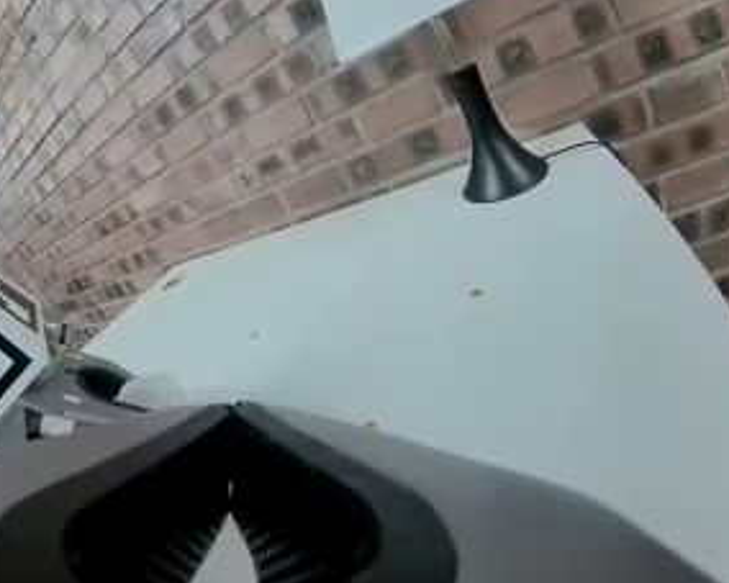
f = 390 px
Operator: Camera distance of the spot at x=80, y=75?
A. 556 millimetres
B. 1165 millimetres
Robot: A. 556 millimetres
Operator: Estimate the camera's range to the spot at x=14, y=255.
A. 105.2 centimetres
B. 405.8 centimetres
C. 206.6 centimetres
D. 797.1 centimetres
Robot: A. 105.2 centimetres
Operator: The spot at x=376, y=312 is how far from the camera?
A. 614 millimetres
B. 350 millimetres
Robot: B. 350 millimetres
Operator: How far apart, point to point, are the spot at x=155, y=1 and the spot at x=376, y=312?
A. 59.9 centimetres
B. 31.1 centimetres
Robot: A. 59.9 centimetres
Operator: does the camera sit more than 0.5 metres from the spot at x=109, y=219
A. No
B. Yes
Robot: B. Yes
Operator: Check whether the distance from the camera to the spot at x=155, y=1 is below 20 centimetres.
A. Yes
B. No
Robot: B. No
